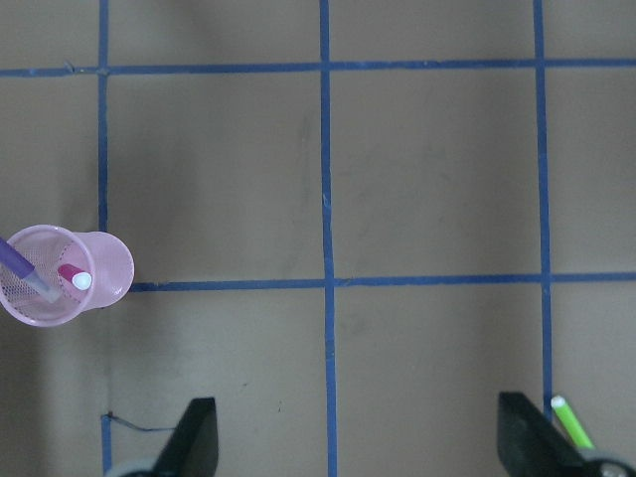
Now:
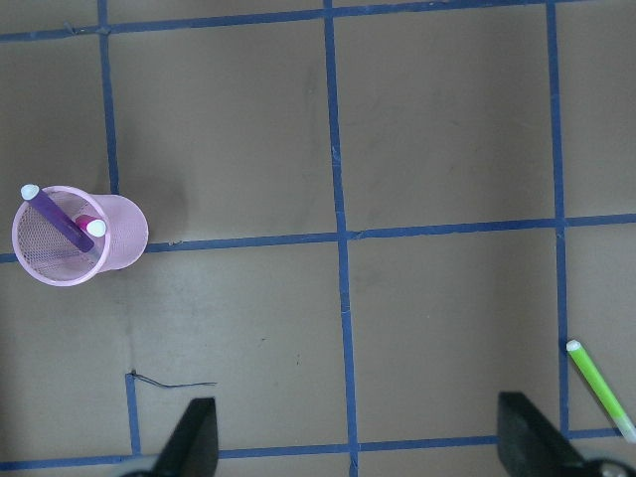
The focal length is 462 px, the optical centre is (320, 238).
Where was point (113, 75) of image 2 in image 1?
[110, 114]
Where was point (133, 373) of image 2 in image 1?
[110, 414]
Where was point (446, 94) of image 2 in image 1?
[436, 149]
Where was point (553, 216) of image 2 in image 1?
[539, 271]
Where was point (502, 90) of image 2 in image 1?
[491, 147]
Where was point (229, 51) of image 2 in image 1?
[225, 97]
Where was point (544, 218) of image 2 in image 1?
[530, 273]
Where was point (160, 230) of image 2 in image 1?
[146, 269]
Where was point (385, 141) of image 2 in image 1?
[375, 191]
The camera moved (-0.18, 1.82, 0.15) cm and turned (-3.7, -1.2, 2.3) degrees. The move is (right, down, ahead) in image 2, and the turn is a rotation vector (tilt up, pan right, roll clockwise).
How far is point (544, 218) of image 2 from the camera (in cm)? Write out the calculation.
In image 1: (530, 273)
Lens distortion: small
Corrected for the turn = (530, 273) rotated by (3.7, 1.2, -2.3) degrees = (542, 235)
Parallax in y = 235 - 218 = 17 px
Pixels from centre = 235 - 238 = -3 px
Depth = (focal length * move down - pixels from centre * move ahead) / parallax = (462 * 1.82 - (-3) * 0.15) / 17 = (840.84 - (-0.45)) / 17 = 841.29 / 17 = 49.5 cm
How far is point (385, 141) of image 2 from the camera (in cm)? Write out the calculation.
In image 1: (375, 191)
Lens distortion: small
Corrected for the turn = (375, 191) rotated by (3.7, 1.2, -2.3) degrees = (383, 158)
Parallax in y = 158 - 141 = 17 px
Pixels from centre = 158 - 238 = -80 px
Depth = (focal length * move down - pixels from centre * move ahead) / parallax = (462 * 1.82 - (-80) * 0.15) / 17 = (840.84 - (-12)) / 17 = 852.84 / 17 = 50.2 cm
